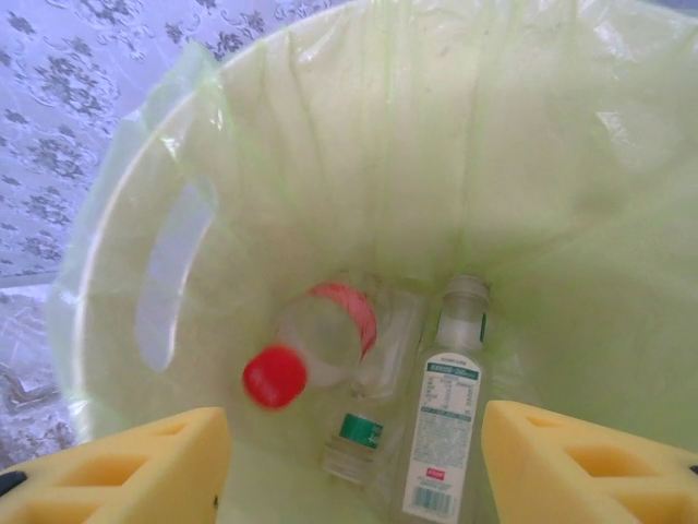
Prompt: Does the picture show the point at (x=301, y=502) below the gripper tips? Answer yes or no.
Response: Yes.

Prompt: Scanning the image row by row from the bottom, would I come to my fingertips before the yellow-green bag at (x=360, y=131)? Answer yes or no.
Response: Yes.

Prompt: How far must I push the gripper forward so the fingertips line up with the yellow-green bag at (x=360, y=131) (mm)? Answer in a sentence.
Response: To be level with the yellow-green bag at (x=360, y=131), the gripper must still advance 186 millimetres.

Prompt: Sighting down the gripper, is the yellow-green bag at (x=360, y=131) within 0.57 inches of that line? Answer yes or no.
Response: No

